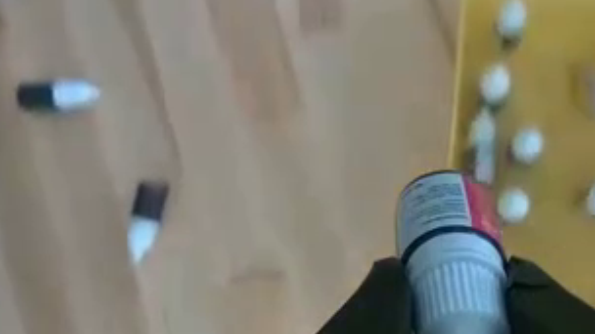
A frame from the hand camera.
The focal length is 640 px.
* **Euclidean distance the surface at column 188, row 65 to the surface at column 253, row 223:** 11.5 cm
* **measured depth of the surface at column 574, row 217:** 37.3 cm
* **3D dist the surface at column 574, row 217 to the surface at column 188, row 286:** 24.5 cm
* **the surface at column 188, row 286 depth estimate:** 41.2 cm
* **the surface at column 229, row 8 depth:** 44.2 cm
